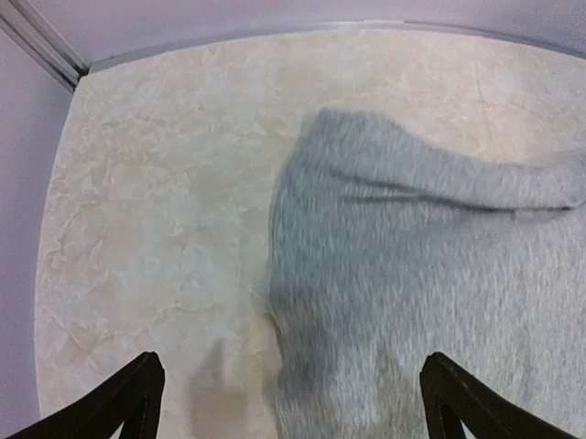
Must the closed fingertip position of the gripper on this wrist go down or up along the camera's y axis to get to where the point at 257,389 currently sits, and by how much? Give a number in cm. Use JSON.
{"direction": "down", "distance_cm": 6.6}

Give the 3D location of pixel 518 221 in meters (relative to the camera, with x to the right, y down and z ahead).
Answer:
(0.175, 0.005, 0.196)

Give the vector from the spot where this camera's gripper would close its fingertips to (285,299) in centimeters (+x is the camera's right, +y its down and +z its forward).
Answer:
(-0.4, 0.4, 11.1)

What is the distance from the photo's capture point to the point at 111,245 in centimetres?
22.9

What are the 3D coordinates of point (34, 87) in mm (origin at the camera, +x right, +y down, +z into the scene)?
(-302, -150, 260)

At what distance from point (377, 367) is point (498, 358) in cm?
9.2

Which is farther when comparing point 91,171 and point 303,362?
point 91,171

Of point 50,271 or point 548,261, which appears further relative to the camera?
point 50,271

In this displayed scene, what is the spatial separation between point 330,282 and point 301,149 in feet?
0.326

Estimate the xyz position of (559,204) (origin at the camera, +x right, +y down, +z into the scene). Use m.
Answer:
(0.225, -0.009, 0.194)

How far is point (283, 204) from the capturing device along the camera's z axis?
22.1 cm

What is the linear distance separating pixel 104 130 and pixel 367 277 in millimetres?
272

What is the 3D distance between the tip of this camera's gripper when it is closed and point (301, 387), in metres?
0.113

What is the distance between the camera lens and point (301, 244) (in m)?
0.212

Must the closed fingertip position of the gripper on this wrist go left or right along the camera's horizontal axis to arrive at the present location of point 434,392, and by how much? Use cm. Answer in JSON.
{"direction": "right", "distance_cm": 4.6}

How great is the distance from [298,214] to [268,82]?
120 mm

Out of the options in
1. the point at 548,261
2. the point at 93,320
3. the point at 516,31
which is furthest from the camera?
the point at 516,31

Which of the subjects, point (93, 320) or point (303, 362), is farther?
point (93, 320)

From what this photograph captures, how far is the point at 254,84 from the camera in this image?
252mm

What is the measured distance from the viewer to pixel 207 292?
211 mm

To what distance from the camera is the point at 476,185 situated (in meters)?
0.207

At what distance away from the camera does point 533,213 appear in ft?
0.642

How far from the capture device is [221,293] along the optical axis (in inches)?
8.24

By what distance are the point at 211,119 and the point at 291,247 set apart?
0.128m

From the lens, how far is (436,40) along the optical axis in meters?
0.246

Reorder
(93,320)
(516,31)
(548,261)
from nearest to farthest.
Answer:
(548,261) → (93,320) → (516,31)

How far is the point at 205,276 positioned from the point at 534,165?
0.913 feet
